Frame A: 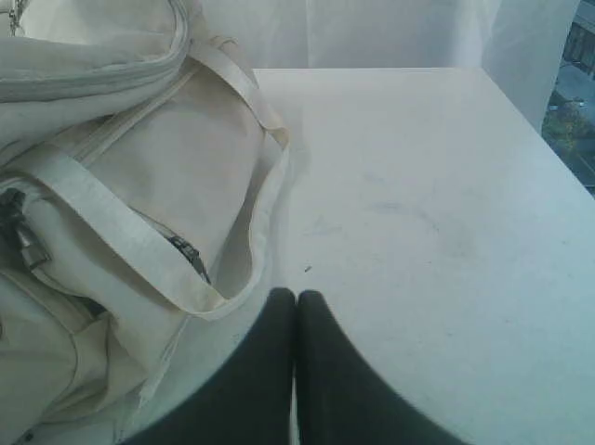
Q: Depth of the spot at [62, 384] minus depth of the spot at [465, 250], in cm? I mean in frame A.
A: -14.6 cm
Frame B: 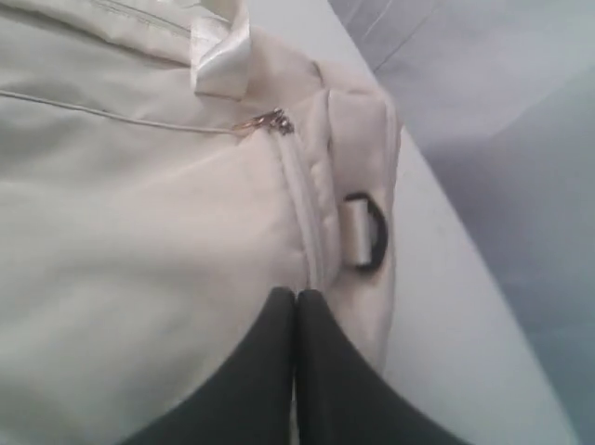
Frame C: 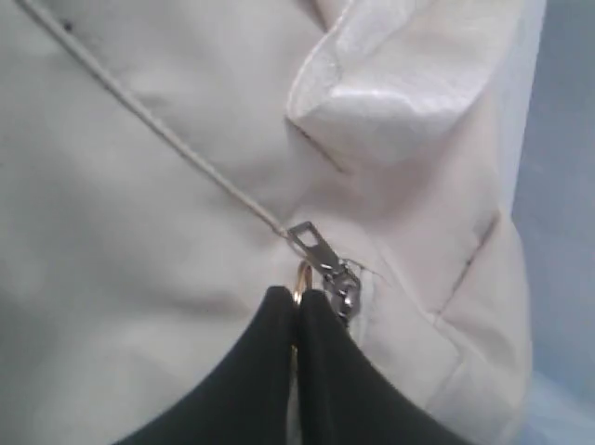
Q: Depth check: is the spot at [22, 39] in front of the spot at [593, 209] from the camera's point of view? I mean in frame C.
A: yes
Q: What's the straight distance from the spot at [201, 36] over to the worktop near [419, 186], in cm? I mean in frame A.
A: 24.7 cm
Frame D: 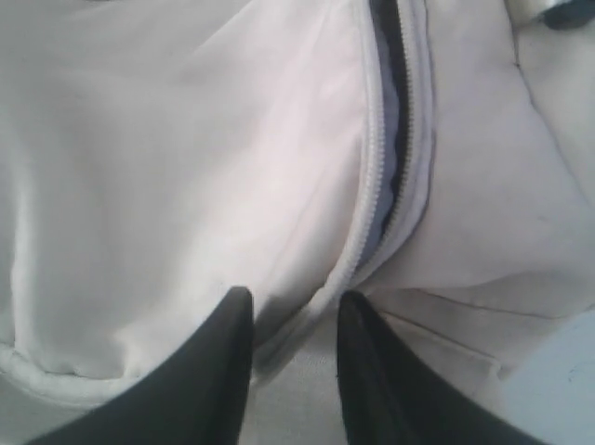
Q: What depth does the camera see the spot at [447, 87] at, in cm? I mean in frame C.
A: 14.8 cm
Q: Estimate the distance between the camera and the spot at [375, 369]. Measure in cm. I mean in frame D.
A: 8.1 cm
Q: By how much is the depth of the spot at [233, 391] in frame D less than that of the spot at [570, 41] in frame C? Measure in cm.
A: 30.5 cm
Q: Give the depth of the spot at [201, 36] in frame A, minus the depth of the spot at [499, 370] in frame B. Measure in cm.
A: -9.7 cm
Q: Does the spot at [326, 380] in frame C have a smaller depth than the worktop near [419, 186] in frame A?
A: yes
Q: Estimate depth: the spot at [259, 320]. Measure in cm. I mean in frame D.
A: 12.3 cm
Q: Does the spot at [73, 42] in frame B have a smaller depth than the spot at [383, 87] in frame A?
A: yes
